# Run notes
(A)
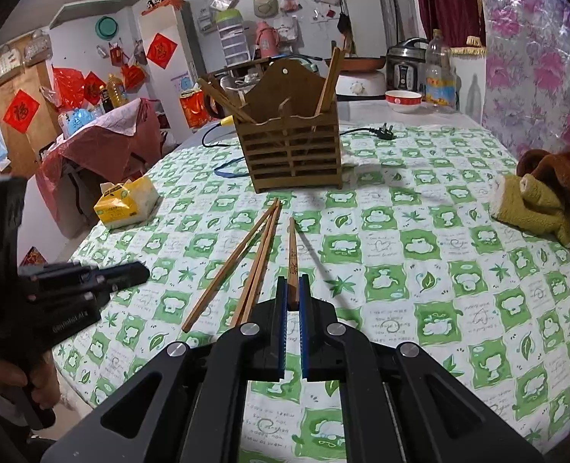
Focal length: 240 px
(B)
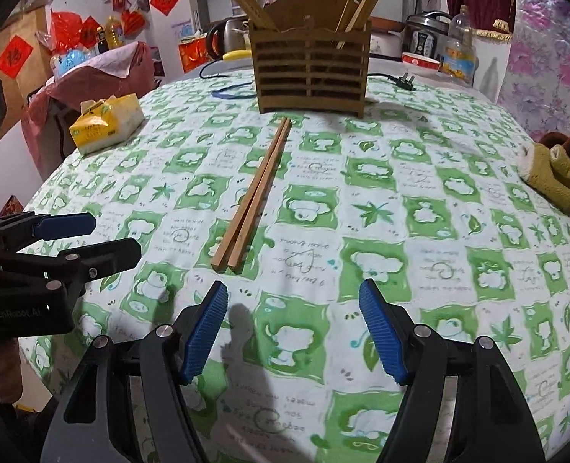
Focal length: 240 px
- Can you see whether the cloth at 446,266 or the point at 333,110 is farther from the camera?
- the point at 333,110
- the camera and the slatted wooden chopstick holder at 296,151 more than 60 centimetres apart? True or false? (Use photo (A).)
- false
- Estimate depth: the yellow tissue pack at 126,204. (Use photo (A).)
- around 36.9 centimetres
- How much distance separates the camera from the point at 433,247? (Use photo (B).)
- around 13.8 centimetres
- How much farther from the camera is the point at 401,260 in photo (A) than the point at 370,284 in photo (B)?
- 12.0 centimetres
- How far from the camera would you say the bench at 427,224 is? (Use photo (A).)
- around 25.2 centimetres
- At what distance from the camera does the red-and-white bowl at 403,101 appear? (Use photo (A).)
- around 55.6 centimetres
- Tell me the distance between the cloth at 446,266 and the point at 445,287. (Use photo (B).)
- around 1.7 centimetres
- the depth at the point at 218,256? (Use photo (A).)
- around 29.0 centimetres
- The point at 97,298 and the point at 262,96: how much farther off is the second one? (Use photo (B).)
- around 14.6 centimetres
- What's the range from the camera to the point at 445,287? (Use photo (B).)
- around 11.9 centimetres
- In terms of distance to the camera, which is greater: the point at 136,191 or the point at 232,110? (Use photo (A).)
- the point at 136,191
